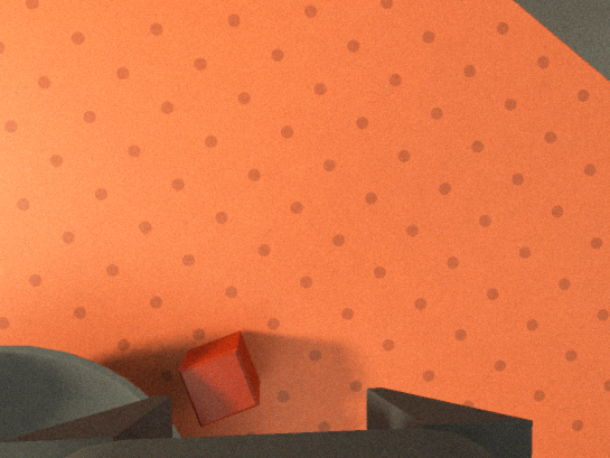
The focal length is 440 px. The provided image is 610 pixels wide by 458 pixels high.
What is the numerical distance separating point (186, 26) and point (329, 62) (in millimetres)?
77

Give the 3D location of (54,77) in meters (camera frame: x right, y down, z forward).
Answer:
(-0.129, -0.078, 0.216)

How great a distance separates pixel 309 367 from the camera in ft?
0.785

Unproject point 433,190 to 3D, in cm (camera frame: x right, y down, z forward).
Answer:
(6.9, -2.1, 23.8)

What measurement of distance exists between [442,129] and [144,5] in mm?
169

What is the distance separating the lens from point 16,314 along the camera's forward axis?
22.3 cm

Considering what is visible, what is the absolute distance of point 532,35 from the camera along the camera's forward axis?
237mm

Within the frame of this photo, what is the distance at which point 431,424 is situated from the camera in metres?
0.085

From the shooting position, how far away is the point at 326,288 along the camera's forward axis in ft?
0.777

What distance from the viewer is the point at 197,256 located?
0.229 metres

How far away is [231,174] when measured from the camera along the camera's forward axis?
0.228 metres

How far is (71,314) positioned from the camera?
22.5 cm

